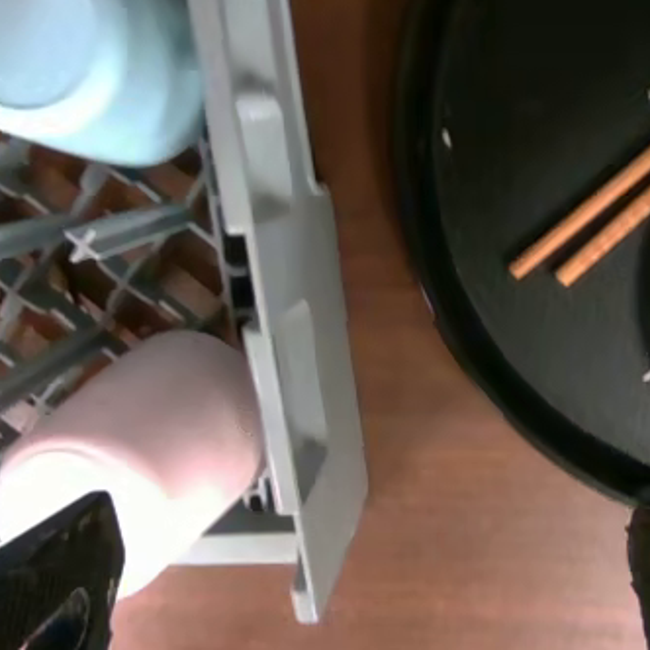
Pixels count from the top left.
Operator: Do you disagree or agree: the gripper isn't to the right of the blue cup at (46, 44) in the wrist camera image.
Robot: disagree
Operator: Compared with the left side of the image, does the right side show more or less of the pink cup at (134, 459)?
Robot: less
Operator: A curtain is raised over the photo from its bottom edge. Which of the pink cup at (134, 459) or the blue cup at (46, 44) gets covered first?
Robot: the pink cup
